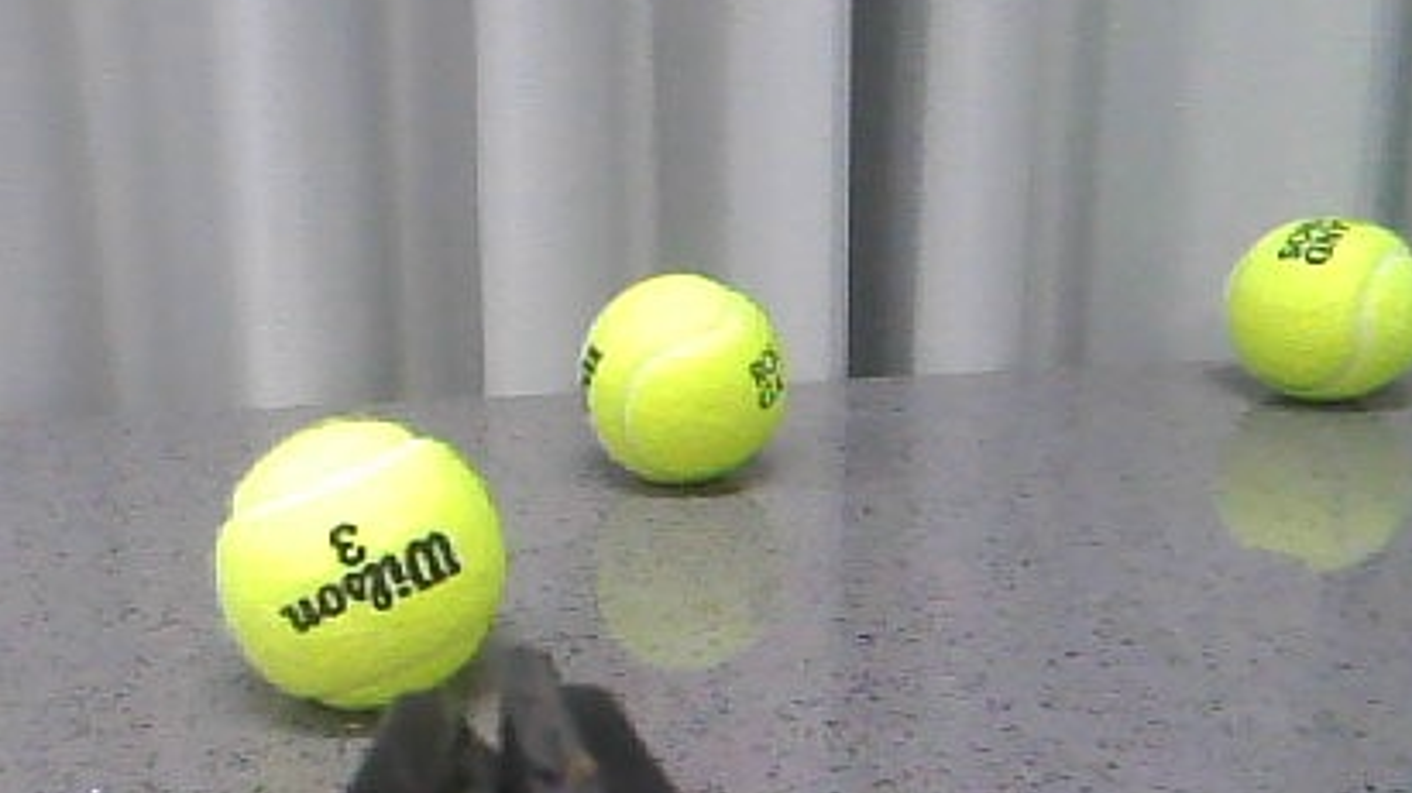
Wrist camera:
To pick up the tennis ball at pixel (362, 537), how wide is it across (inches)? 2.6
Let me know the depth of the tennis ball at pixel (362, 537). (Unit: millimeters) 374
